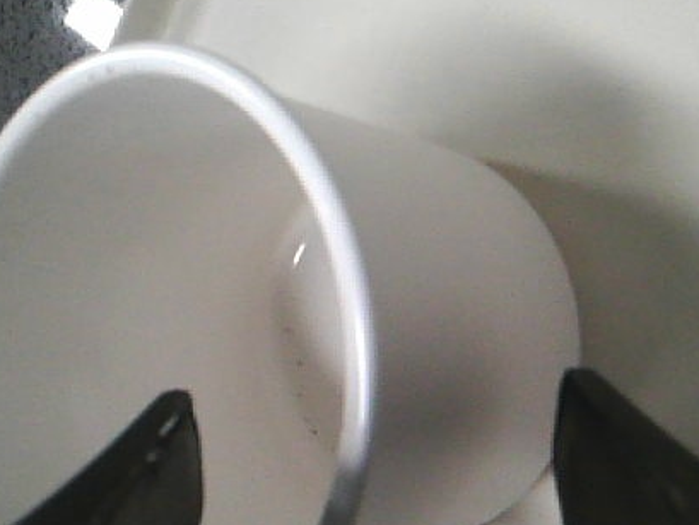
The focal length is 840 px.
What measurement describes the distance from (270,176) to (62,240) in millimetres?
50

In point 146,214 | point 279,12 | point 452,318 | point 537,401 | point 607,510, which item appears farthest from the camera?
point 279,12

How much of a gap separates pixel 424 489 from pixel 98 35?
0.685 ft

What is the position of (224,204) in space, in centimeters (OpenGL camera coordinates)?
(-2.8, 1.3, -19.1)

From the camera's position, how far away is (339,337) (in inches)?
8.32

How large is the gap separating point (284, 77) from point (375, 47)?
3.0 cm

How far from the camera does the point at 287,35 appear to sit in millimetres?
225

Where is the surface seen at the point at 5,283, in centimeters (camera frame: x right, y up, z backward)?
(-6.4, -0.4, -16.0)

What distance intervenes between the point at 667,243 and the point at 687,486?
9.1cm

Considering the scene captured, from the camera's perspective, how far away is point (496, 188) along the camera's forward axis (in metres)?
0.168

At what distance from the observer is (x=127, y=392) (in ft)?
0.591

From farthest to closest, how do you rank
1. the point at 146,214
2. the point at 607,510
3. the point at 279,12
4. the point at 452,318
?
1. the point at 279,12
2. the point at 146,214
3. the point at 452,318
4. the point at 607,510

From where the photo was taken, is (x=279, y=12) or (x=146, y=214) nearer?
(x=146, y=214)

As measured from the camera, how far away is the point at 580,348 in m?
0.171

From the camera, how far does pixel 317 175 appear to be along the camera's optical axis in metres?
0.107

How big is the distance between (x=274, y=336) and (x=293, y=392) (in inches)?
0.59

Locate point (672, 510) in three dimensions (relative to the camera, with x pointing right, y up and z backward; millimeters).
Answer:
(30, -23, -80)

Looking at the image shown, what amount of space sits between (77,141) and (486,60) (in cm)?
9.2

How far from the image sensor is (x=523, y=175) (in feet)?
0.603

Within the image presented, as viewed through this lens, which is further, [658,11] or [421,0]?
[421,0]

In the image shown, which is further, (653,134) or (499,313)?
(653,134)

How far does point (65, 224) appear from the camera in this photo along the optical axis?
16.3 centimetres

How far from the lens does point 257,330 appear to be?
0.215m
